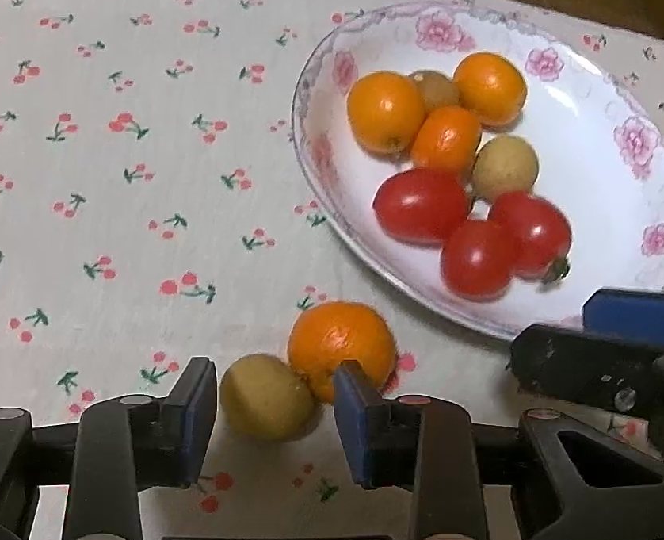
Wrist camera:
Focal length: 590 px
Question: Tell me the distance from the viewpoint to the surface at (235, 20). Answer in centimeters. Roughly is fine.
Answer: approx. 29 cm

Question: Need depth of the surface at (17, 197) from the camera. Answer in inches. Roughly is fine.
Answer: approx. 8 in

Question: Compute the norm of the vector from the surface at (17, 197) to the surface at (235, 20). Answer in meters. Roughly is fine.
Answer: approx. 0.15 m

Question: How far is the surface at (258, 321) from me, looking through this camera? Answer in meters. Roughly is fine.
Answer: approx. 0.21 m

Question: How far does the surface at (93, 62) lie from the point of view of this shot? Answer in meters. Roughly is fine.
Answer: approx. 0.26 m

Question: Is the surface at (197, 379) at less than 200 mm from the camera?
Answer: yes

